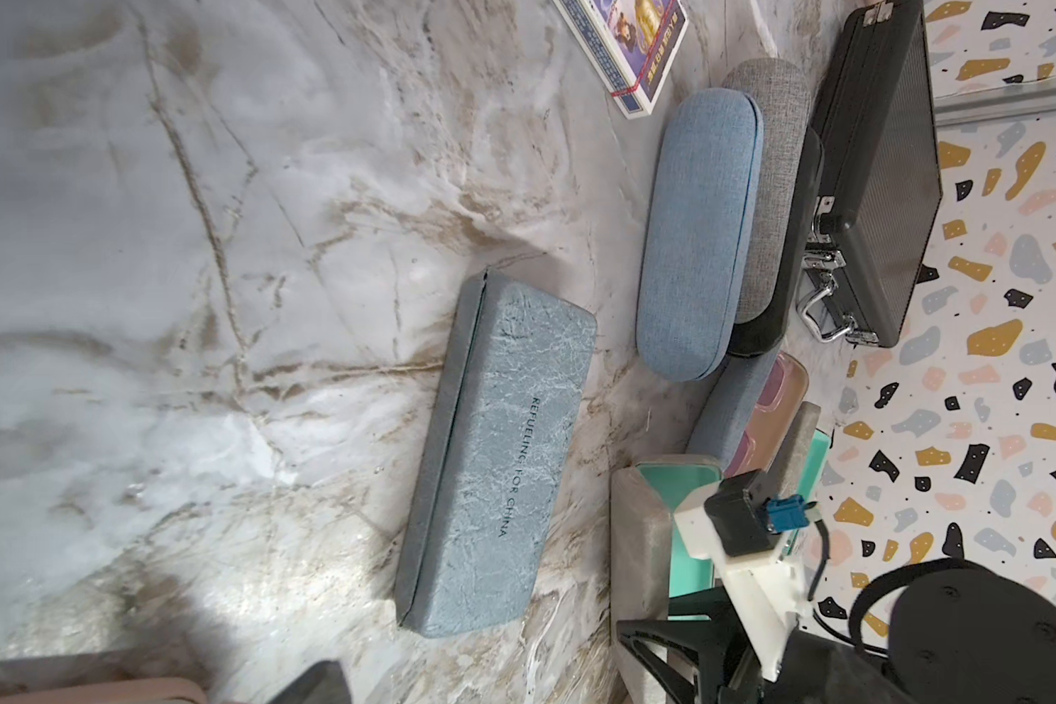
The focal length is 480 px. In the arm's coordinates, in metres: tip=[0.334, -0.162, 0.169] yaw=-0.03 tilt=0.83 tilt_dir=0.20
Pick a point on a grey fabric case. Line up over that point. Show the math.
Grey fabric case: at (521, 342)
Going straight down, the gripper lands at: (314, 463)
Offset right in the image ≈ 0.082 m
Offset up in the image ≈ 0.039 m
Image right, in the arm's axes = (cos(yaw), sin(yaw)) = (cos(-0.03), sin(-0.03)) = (1.000, -0.030)
Image up, in the arm's axes = (-sin(yaw), cos(yaw)) = (0.030, 1.000)
Move = offset right × image right + offset up × image up = 0.082 × (1.000, -0.030) + 0.039 × (0.030, 1.000) = (0.083, 0.037) m
Target = tip + move = (0.334, -0.162) + (0.083, 0.037) = (0.417, -0.125) m
Distance to move = √(0.083² + 0.037²) = 0.091 m
Lined up to begin with (within 0.02 m)? 0.091 ≥ 0.02, so no
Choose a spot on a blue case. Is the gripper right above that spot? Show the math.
Blue case: at (701, 218)
Going straight down, the gripper lands at: (314, 463)
Offset right in the image ≈ 0.212 m
Offset up in the image ≈ 0.093 m
Image right, in the arm's axes = (cos(yaw), sin(yaw)) = (cos(-0.03), sin(-0.03)) = (1.000, -0.030)
Image up, in the arm's axes = (-sin(yaw), cos(yaw)) = (0.030, 1.000)
Move = offset right × image right + offset up × image up = 0.212 × (1.000, -0.030) + 0.093 × (0.030, 1.000) = (0.215, 0.087) m
Target = tip + move = (0.334, -0.162) + (0.215, 0.087) = (0.549, -0.075) m
Distance to move = √(0.215² + 0.087²) = 0.232 m
Lined up (within 0.02 m)? 0.232 ≥ 0.02, so no
